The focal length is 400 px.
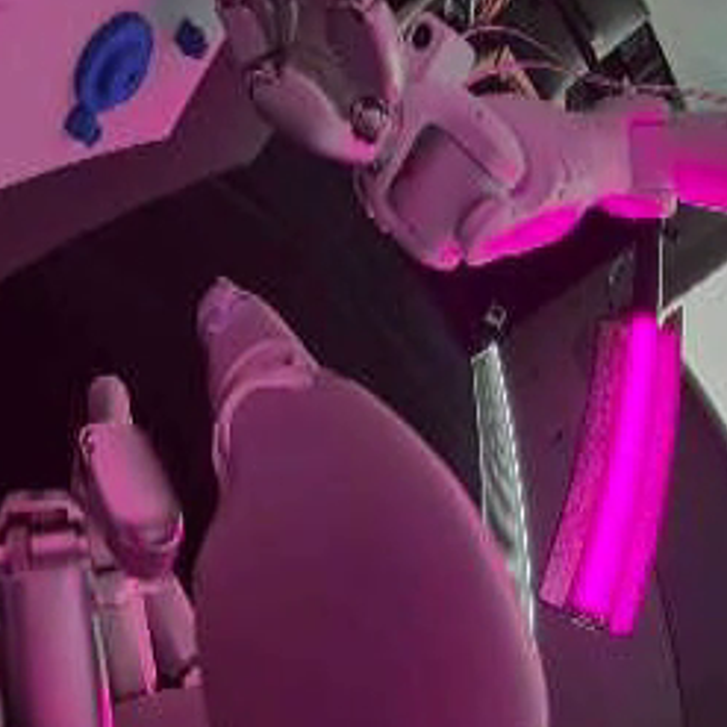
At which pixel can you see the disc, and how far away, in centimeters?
[113, 57], 18.9 centimeters

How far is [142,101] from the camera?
0.278 meters

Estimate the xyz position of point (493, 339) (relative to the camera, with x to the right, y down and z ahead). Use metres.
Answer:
(0.916, -0.148, 2.860)

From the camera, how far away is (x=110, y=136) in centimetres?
27.1

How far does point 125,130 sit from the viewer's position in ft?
0.941

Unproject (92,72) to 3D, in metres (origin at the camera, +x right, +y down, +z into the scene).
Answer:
(-0.145, -0.151, 0.183)

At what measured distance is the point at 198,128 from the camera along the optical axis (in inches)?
17.26

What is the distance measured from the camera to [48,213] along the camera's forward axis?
26.2 centimetres

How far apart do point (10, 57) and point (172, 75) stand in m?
0.179

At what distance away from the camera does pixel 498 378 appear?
2600 mm

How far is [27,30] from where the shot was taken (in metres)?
0.127

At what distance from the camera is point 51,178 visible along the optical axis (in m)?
0.237
